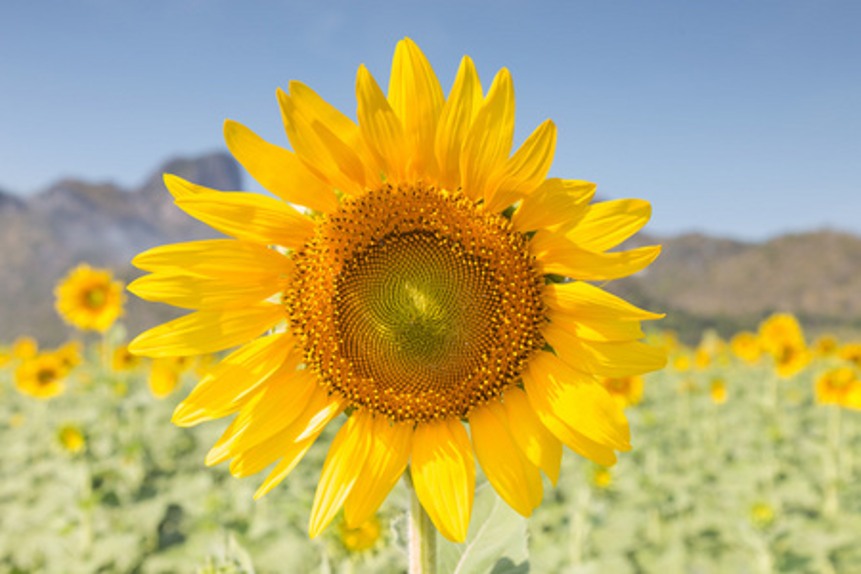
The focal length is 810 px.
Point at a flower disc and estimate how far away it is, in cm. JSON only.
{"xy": [416, 303], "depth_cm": 33.9}
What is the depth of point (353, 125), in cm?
30.4
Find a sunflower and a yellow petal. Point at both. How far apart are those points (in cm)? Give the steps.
Sunflower: at (404, 299), depth ≈ 34.0 cm
Yellow petal: at (217, 259), depth ≈ 31.6 cm
Gap across the image ≈ 7.4 cm
Depth gap = 34.0 − 31.6 = 2.4 cm
Total distance = √(gap across the image² + depth gap²) = √(7.4² + 2.4²) = 7.8 cm
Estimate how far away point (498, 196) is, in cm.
31.2
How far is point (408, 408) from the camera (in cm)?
32.8
